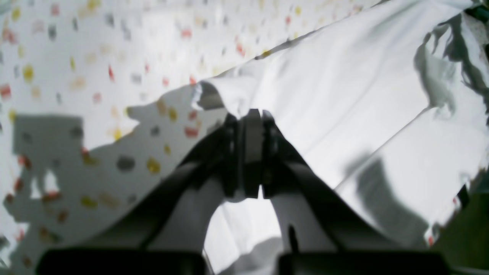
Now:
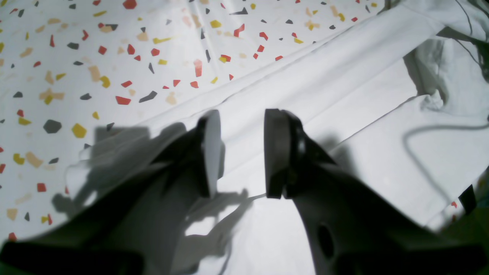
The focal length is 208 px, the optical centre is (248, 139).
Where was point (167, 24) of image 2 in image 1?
[224, 48]
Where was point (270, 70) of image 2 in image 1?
[319, 91]
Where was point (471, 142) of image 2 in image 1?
[470, 145]
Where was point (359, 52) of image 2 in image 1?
[387, 72]
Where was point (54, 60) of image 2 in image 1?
[115, 92]
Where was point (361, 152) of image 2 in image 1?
[395, 163]
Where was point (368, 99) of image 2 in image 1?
[396, 114]
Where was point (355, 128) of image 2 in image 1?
[389, 142]
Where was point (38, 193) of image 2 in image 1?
hidden
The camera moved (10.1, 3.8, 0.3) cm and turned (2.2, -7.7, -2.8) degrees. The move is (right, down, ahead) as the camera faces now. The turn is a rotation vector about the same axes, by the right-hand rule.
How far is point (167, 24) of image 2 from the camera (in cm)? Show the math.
In image 1: (224, 48)
Lens distortion: small
With the camera's turn undone = (224, 48) rotated by (-2.2, 7.7, 2.8) degrees = (256, 57)
Disparity in x = 256 - 167 = 89 px
Pixels from centre = 256 - 248 = 8 px
Depth = (focal length * move right - pixels from centre * move ahead) / disparity = (208 * 10.1 - 8 * 0.3) / 89 = (2100.8 - 2.4) / 89 = 2098.4 / 89 = 23.6 cm
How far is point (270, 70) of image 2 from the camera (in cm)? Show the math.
In image 1: (319, 91)
Lens distortion: small
With the camera's turn undone = (319, 91) rotated by (-2.2, 7.7, 2.8) degrees = (353, 101)
Disparity in x = 353 - 270 = 83 px
Pixels from centre = 353 - 248 = 105 px
Depth = (focal length * move right - pixels from centre * move ahead) / disparity = (208 * 10.1 - 105 * 0.3) / 83 = (2100.8 - 31.5) / 83 = 2069.3 / 83 = 24.9 cm
